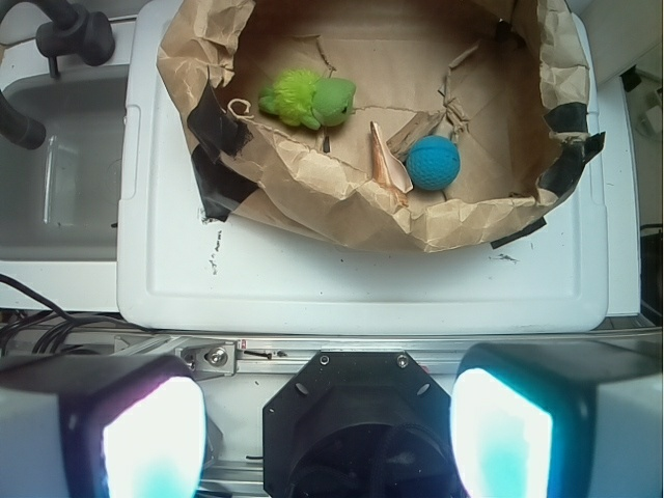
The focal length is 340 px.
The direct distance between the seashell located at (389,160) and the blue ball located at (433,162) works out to 36 mm.
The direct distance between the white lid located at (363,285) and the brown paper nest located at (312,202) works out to 120 mm.
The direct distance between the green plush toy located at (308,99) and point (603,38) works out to 267 mm.
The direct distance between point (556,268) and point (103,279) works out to 390 mm.
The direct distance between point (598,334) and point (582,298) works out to 36 mm.
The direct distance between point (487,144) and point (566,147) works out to 114 mm.
